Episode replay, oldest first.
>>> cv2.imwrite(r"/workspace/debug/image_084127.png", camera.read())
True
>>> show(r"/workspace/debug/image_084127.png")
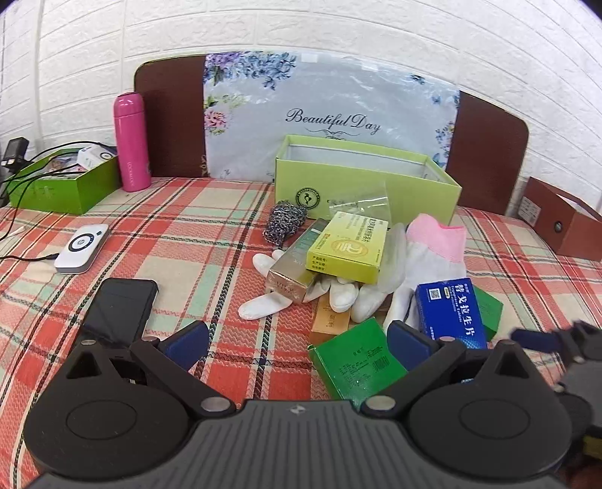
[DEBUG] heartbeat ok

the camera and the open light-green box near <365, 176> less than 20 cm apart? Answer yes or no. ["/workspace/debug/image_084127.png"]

no

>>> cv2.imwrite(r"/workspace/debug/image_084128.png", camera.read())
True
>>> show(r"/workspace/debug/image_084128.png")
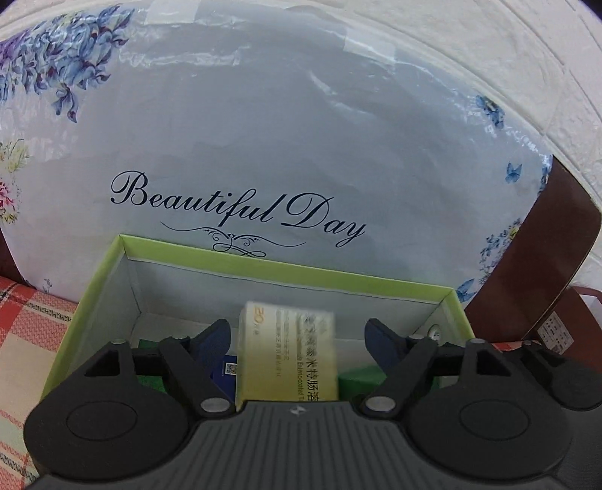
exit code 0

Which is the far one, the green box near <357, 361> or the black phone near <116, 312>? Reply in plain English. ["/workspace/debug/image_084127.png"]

Of the two, the green box near <357, 361> and the black phone near <116, 312>, the farther is the black phone.

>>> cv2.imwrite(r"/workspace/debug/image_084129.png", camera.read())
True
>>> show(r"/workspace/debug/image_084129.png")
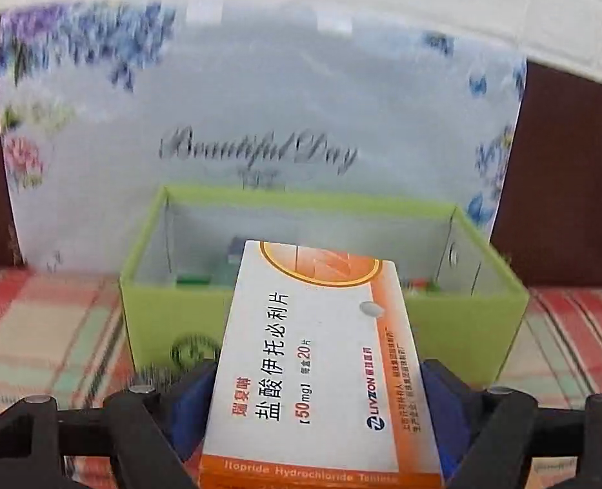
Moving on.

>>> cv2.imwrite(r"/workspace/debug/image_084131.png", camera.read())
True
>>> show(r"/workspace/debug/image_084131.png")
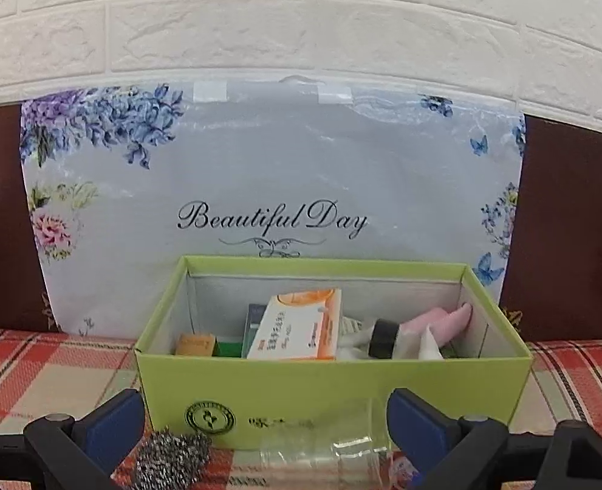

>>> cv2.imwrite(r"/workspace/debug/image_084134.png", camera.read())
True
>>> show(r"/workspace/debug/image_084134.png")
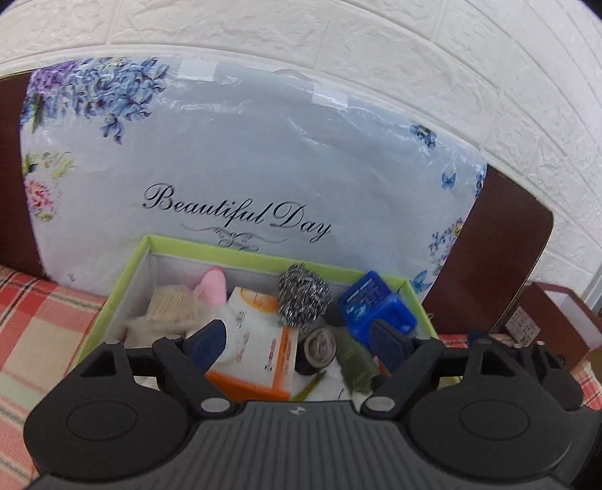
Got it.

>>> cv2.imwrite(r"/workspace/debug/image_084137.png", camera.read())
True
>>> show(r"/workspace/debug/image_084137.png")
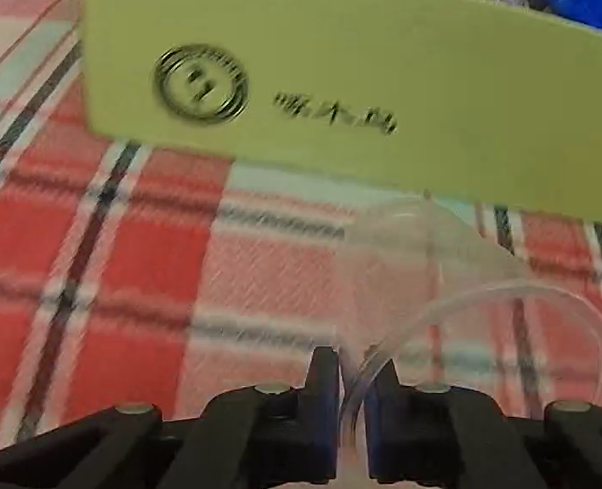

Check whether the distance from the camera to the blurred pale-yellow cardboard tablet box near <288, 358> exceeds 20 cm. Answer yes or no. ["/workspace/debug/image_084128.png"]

no

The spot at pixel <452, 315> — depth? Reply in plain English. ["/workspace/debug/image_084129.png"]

Seen from the camera, the spot at pixel <452, 315> lies at a depth of 31 cm.

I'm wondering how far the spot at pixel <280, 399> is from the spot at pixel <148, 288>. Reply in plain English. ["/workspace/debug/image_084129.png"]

Measured point to point, the spot at pixel <148, 288> and the spot at pixel <280, 399> are 18 cm apart.

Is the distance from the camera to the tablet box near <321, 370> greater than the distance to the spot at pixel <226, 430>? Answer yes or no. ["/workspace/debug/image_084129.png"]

yes

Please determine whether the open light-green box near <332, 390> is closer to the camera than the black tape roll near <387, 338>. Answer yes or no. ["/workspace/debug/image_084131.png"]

yes

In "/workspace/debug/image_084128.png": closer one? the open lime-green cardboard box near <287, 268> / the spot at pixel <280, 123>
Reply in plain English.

Of the open lime-green cardboard box near <287, 268> and the spot at pixel <280, 123>, the shallower in depth is the spot at pixel <280, 123>.

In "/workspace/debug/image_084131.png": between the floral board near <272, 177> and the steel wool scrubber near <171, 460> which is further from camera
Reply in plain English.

Given the floral board near <272, 177> and the steel wool scrubber near <171, 460>, the farther one from the lens is the floral board.

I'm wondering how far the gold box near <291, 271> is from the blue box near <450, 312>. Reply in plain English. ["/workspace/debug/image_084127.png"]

The blue box near <450, 312> and the gold box near <291, 271> are 15 cm apart.

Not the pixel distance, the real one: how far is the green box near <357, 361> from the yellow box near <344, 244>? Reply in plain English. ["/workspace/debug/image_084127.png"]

The estimated distance from the yellow box near <344, 244> to the green box near <357, 361> is 12 cm.

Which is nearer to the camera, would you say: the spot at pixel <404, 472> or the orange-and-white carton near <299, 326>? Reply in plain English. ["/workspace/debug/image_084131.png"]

Of the spot at pixel <404, 472> and the orange-and-white carton near <299, 326>, nearest the camera position is the spot at pixel <404, 472>.

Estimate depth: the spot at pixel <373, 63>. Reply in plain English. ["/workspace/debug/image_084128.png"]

Along the camera's viewing axis, the spot at pixel <373, 63> is 12 cm out.

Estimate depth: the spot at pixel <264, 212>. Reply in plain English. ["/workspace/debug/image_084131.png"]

Seen from the camera, the spot at pixel <264, 212> lies at a depth of 41 cm.

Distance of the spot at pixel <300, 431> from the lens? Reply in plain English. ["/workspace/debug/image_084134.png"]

The spot at pixel <300, 431> sits 5 cm from the camera.

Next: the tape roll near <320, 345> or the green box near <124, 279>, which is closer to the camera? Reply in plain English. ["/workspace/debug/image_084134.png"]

Measured from the camera, the closer of the tape roll near <320, 345> and the green box near <124, 279> is the green box.

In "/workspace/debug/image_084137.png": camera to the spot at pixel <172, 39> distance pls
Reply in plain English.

Seen from the camera, the spot at pixel <172, 39> lies at a depth of 21 cm.

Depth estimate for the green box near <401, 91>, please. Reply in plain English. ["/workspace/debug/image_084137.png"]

The depth of the green box near <401, 91> is 22 cm.

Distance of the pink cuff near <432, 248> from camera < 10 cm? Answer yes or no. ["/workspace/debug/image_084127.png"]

no

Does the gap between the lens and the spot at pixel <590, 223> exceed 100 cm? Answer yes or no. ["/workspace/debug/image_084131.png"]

no

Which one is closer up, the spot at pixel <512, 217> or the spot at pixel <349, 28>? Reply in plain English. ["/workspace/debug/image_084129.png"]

Between the spot at pixel <512, 217> and the spot at pixel <349, 28>, the one more in the foreground is the spot at pixel <349, 28>.

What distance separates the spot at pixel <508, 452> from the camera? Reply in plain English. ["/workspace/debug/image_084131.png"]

The spot at pixel <508, 452> is at a depth of 9 cm.

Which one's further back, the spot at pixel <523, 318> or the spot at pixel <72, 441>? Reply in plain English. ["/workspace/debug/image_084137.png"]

Between the spot at pixel <523, 318> and the spot at pixel <72, 441>, the more distant from the lens is the spot at pixel <523, 318>.

